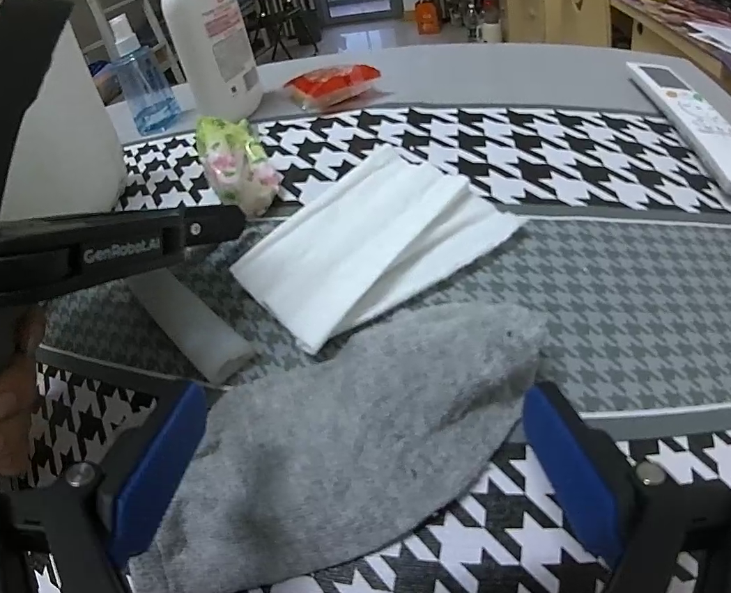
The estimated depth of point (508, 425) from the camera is 13.0 cm.
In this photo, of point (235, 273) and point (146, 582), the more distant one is point (235, 273).
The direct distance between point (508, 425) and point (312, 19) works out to 359.8 cm.
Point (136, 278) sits 20.4 cm from the camera.
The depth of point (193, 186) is 27.5 cm.
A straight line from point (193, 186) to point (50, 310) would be 13.1 cm long.
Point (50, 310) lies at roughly 21.5 cm from the camera.
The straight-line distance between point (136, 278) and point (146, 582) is 15.2 cm.
